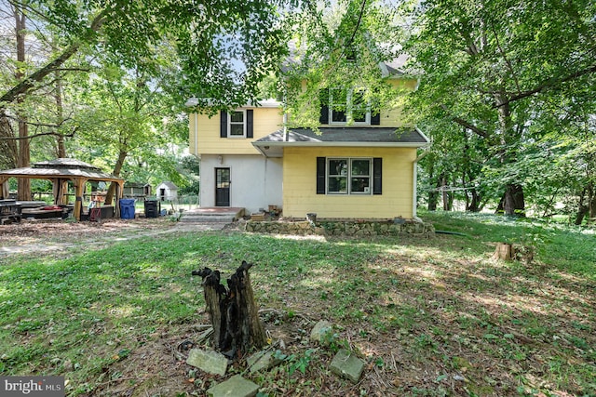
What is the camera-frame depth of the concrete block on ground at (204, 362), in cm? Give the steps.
Edges: (188, 353), (227, 368)
True size parallel to the image plane ≈ 33.7 cm
Size in the image = √((227 − 188)² + (368 − 353)²) = 42 px
Focal length ≈ 250 px
Distance from the camera = focal length × true size ÷ size in the image = 250 × 33.7 ÷ 42 = 200.6 cm
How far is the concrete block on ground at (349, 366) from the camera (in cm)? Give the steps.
Edges: (333, 357), (362, 373)
True size parallel to the image plane ≈ 26.7 cm
Size in the image = √((362 − 333)² + (373 − 357)²) = 33 px
Distance from the camera = focal length × true size ÷ size in the image = 250 × 26.7 ÷ 33 = 202.3 cm
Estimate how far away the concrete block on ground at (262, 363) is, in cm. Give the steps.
Edges: (247, 365), (280, 358)
True size parallel to the image plane ≈ 27.7 cm
Size in the image = √((280 − 247)² + (365 − 358)²) = 34 px
Distance from the camera = focal length × true size ÷ size in the image = 250 × 27.7 ÷ 34 = 203.7 cm
